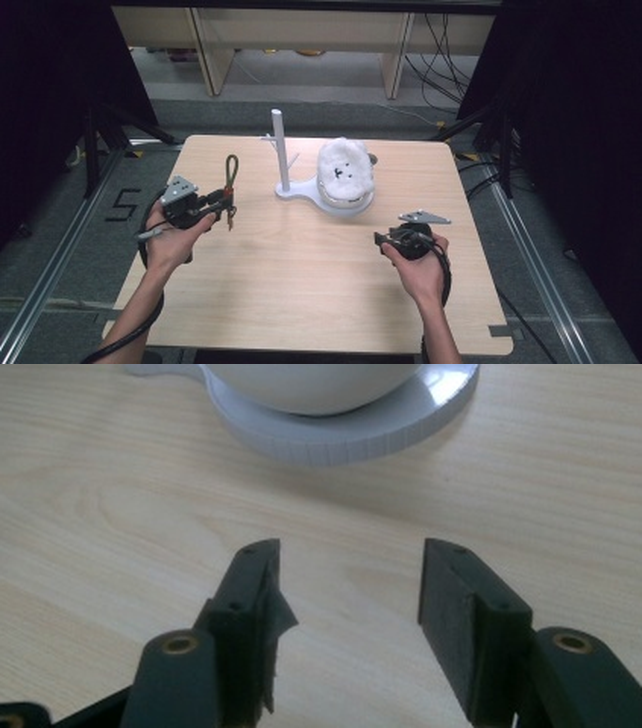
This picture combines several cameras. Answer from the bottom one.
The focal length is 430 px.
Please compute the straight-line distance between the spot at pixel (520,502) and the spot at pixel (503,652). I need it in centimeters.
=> About 14.3 cm.
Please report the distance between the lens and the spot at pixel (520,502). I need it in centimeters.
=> About 19.8 cm.
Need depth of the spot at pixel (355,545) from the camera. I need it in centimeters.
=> About 19.8 cm.
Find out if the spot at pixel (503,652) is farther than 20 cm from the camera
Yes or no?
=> No.
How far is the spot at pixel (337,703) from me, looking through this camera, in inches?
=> About 6.3 in.
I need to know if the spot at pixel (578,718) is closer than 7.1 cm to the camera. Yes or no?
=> Yes.
